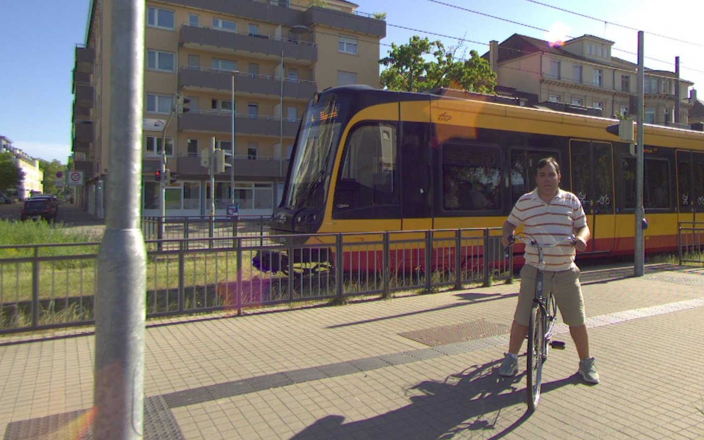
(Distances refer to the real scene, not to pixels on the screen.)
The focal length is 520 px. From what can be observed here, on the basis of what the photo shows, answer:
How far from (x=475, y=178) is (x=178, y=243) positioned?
9329 mm

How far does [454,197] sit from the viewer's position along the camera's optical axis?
9.36 meters

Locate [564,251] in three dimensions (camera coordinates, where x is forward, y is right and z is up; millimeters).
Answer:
(3995, 1668, -242)

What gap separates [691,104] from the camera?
73.5 meters

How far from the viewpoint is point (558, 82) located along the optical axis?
53249 millimetres

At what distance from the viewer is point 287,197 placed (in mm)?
8045

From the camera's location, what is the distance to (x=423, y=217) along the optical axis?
888cm

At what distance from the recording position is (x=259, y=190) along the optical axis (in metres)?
7.91

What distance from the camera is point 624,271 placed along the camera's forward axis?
367 inches

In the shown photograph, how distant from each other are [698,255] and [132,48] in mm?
12698

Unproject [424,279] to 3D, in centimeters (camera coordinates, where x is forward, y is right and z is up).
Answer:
(805, 113, -88)

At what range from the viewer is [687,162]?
1305cm

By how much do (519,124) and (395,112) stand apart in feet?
9.71

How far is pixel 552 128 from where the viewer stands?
1039cm

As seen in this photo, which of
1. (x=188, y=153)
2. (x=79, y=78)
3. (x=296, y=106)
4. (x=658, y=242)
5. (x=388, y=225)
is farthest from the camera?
(x=79, y=78)

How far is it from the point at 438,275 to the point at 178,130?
29949mm

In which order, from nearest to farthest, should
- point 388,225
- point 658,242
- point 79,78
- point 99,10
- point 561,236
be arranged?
point 99,10
point 561,236
point 388,225
point 658,242
point 79,78

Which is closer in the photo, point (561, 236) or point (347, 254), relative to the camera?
point (561, 236)

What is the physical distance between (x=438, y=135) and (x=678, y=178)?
8.30 metres

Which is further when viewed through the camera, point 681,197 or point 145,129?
point 145,129

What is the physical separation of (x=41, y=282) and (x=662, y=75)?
6852cm

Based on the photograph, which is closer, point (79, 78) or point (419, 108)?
point (419, 108)

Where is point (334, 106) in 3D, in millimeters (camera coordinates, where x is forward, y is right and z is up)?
(8141, -264, 1743)
